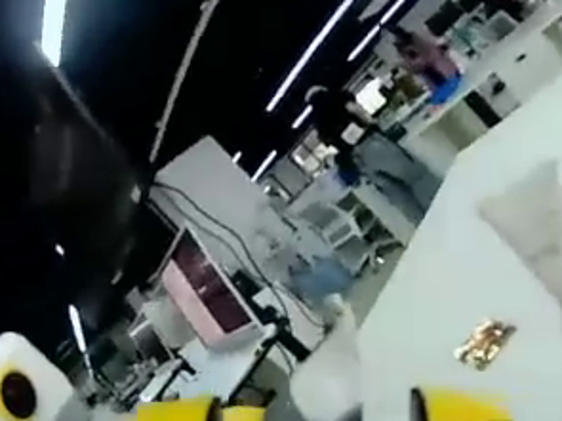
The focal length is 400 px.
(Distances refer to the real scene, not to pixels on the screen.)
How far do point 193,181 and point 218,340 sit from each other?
4108 mm

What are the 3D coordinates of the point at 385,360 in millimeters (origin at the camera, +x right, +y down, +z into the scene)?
(154, 226, 555)

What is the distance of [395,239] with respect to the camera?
351.2 cm

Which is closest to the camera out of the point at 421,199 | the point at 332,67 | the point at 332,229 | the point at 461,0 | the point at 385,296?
the point at 385,296

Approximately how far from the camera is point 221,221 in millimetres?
4578

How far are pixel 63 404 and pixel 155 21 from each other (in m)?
3.10

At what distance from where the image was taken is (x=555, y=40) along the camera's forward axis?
6.052 feet

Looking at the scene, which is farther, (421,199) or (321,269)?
(321,269)

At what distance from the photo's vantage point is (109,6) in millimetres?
2217

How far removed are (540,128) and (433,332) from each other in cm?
54.8

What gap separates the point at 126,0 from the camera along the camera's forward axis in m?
2.29

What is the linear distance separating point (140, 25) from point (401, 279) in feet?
8.90

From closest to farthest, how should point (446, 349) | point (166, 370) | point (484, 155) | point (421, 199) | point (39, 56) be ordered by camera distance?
point (446, 349) → point (39, 56) → point (484, 155) → point (166, 370) → point (421, 199)

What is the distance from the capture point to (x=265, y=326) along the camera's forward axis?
0.71 m

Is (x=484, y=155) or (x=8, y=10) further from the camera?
(x=8, y=10)

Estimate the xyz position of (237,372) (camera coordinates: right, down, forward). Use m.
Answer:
(-0.081, 0.284, 0.663)

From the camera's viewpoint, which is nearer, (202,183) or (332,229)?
(332,229)

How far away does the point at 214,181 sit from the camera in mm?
4822

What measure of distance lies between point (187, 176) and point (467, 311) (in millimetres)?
4610

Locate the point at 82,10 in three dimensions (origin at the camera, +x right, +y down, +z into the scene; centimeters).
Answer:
(-126.8, -124.6, 206.2)

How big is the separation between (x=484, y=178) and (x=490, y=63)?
2.05 m

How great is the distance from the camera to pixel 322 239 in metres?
3.84

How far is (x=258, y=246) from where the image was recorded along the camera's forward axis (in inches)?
177.01
